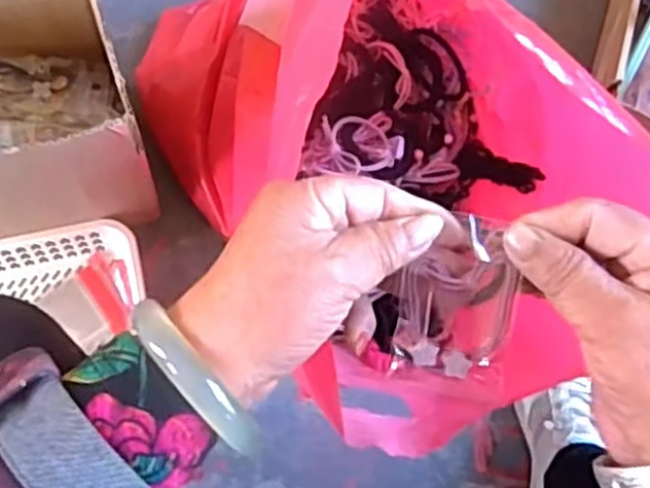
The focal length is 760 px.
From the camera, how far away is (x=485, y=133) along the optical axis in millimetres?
594

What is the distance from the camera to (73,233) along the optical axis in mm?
588

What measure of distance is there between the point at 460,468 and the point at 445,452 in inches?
0.79

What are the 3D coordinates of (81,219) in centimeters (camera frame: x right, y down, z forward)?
(-18.6, -2.0, 56.8)

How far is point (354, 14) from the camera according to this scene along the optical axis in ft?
1.895

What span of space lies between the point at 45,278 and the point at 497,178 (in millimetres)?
367

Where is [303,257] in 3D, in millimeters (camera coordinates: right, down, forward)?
(-9, 4, 288)

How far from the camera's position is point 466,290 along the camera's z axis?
1.080 ft

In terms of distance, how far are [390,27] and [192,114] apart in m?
0.170

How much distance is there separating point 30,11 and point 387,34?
267 millimetres

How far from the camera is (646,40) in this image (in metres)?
0.641

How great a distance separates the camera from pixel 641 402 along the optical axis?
0.962 feet

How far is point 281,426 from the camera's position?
2.581 feet

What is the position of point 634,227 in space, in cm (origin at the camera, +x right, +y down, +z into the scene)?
(11.9, -0.9, 30.7)

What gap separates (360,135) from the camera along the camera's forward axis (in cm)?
54.8

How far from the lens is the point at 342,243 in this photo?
30.2 cm
